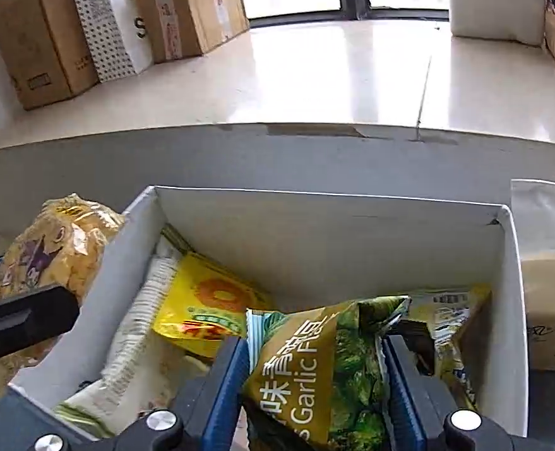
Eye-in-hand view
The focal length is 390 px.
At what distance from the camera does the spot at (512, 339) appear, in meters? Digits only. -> 0.169
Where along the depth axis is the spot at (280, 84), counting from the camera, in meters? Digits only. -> 0.454
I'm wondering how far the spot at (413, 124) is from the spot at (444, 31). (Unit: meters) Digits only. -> 0.422
